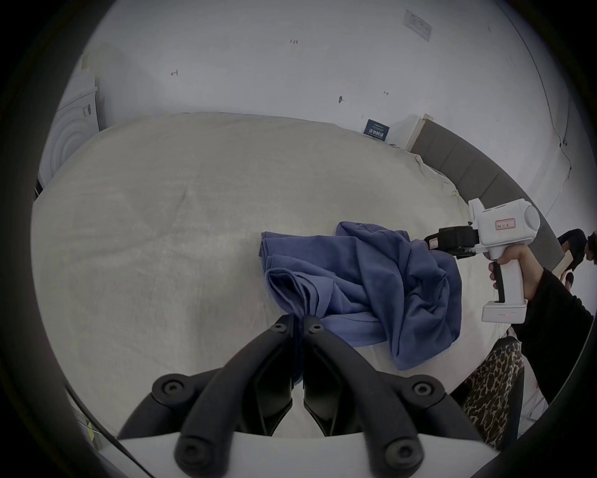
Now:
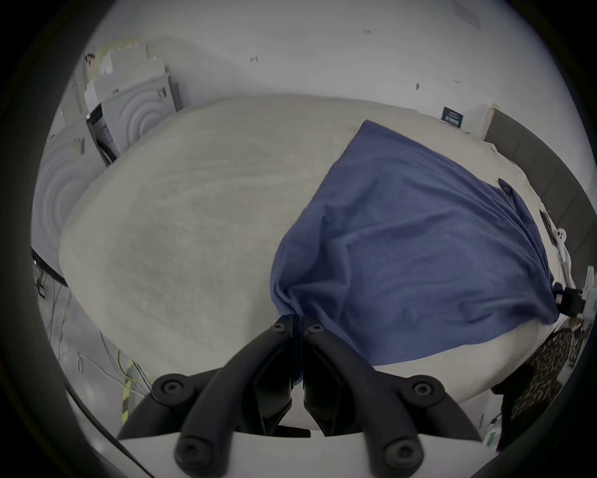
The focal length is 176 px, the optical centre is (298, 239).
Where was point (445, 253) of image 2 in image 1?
hidden
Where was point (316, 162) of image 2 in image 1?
[154, 233]
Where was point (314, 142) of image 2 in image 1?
[166, 199]
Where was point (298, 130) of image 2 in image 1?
[162, 179]
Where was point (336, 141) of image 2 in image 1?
[189, 193]
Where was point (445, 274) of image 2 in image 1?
hidden
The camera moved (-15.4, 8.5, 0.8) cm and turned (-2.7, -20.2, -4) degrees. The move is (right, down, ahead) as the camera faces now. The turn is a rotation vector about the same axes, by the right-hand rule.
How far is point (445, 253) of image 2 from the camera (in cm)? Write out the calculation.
In image 1: hidden, so can't triangulate
Depth ≈ 15.3 cm
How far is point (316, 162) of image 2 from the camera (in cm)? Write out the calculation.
In image 1: (154, 233)
Lens distortion: too large to triangulate
Depth ≈ 25.1 cm
